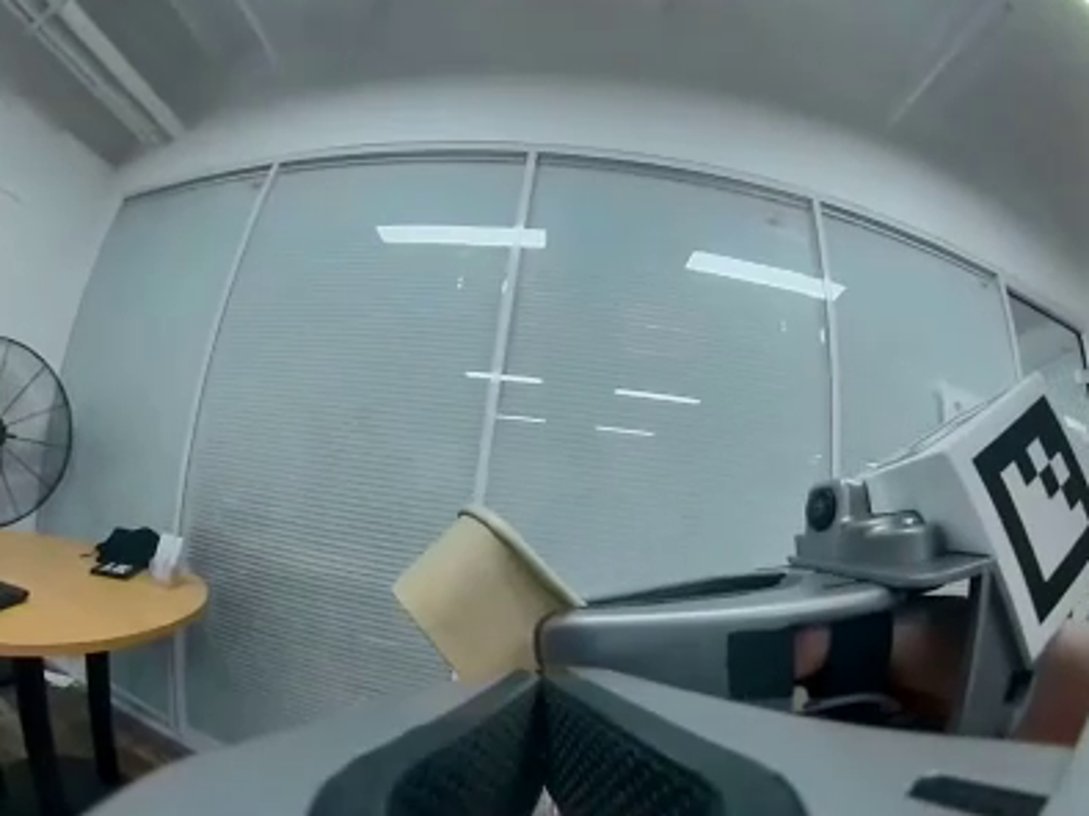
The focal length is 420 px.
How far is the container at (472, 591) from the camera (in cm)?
13.9
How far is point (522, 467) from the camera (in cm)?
118.6
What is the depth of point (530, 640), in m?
0.133
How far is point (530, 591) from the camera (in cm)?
13.8
